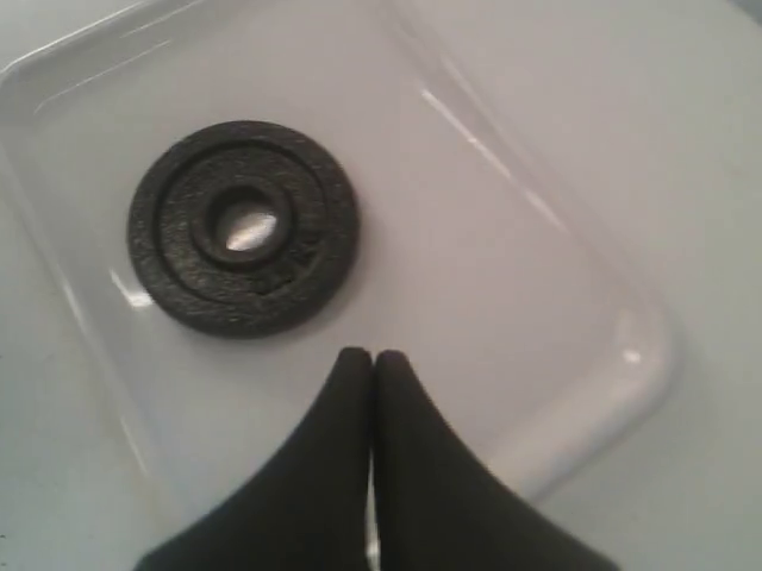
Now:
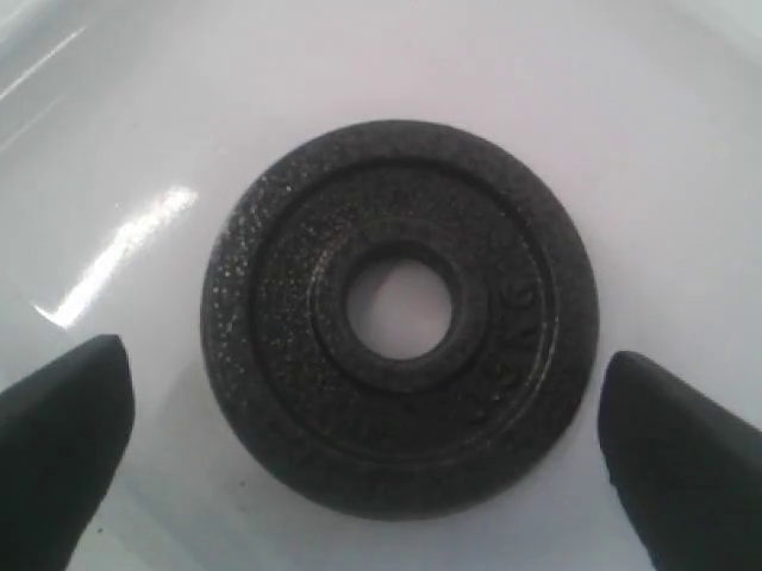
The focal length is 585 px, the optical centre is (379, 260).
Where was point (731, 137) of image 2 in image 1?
[510, 202]
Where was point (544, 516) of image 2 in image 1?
[294, 379]
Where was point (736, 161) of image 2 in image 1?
[506, 217]
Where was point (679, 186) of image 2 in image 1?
[462, 223]
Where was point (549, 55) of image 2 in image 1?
[417, 124]
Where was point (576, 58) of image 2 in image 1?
[433, 131]
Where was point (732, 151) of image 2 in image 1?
[507, 211]
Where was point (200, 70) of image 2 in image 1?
[208, 84]
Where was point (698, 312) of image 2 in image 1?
[438, 298]
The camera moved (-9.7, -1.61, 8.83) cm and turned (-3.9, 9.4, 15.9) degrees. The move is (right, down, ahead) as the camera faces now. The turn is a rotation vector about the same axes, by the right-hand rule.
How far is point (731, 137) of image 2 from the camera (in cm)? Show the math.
Same point in image 1: (510, 202)
Lens distortion: small
Without the rotation = (510, 202) rotated by (3.9, -9.4, -15.9) degrees = (388, 143)
Shift in x = 388 - 731 = -343 px
Pixels from centre = 388 - 379 = 9 px
Depth = (focal length * move right - pixels from centre * move ahead) / shift = (585 * (-9.7) - 9 * 8.83) / (-343) = (-5674.5 - 79.47) / (-343) = -5753.97 / (-343) = 16.8 cm
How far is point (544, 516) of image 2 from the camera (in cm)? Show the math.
Same point in image 1: (294, 379)
Lens distortion: small
Without the rotation = (294, 379) rotated by (3.9, -9.4, -15.9) degrees = (227, 374)
Shift in x = 227 - 544 = -317 px
Pixels from centre = 227 - 379 = -152 px
Depth = (focal length * move right - pixels from centre * move ahead) / shift = (585 * (-9.7) - (-152) * 8.83) / (-317) = (-5674.5 - (-1342.16)) / (-317) = -4332.34 / (-317) = 13.7 cm
